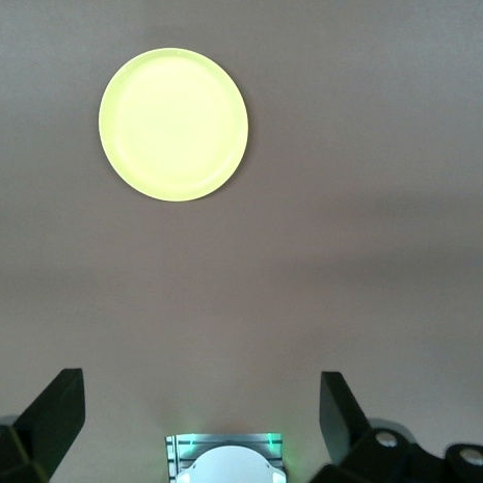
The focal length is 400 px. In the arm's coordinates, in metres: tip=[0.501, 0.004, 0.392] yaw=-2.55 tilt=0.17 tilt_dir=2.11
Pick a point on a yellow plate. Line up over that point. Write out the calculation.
Yellow plate: at (175, 125)
Spot straight below the gripper: (224, 196)
Error right in the image ≈ -0.060 m
Error up in the image ≈ 0.095 m
Image right, in the arm's axes = (cos(yaw), sin(yaw)) = (cos(-2.55), sin(-2.55)) = (-0.830, -0.558)
Image up, in the arm's axes = (-sin(yaw), cos(yaw)) = (0.558, -0.830)
Move = error right × image right + error up × image up = -0.060 × (-0.830, -0.558) + 0.095 × (0.558, -0.830) = (0.103, -0.045) m
Goal = tip + move = (0.501, 0.004) + (0.103, -0.045) = (0.604, -0.041) m
Distance to move = √(0.103² + (-0.045)²) = 0.112 m
Lined up already (within 0.02 m)? 0.112 ≥ 0.02, so no
